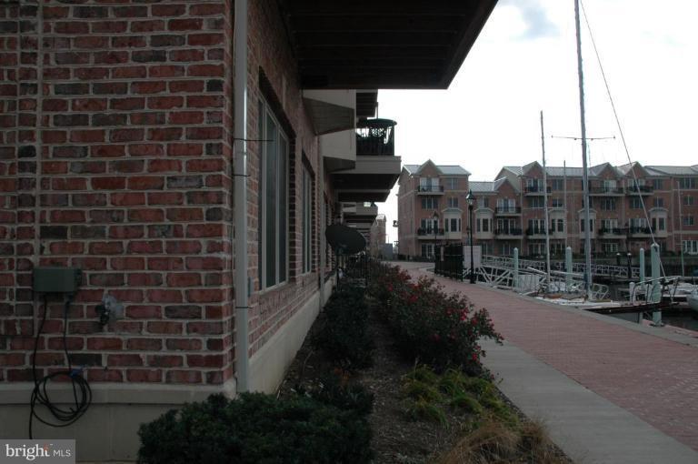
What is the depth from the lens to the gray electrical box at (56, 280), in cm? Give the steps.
Edge pixels: (31, 280), (81, 280)
Physical size parallel to the image plane ≈ 31.3 cm
Apparent size = 81 − 31 = 50 px
Focal length ≈ 610 px
Depth = focal length × physical size ÷ apparent size = 610 × 31.3 ÷ 50 = 381.9 cm
